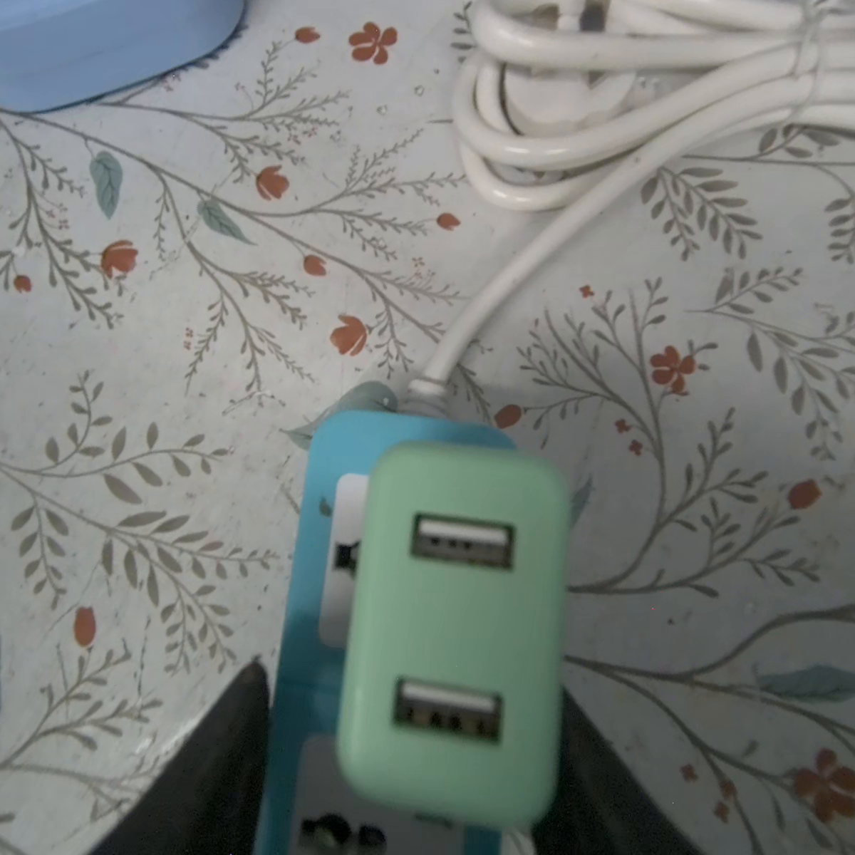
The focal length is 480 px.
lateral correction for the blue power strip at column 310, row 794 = left
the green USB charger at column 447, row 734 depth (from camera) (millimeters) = 55
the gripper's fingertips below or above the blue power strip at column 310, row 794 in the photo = above
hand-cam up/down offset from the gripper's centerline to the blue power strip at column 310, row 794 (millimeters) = 18 down
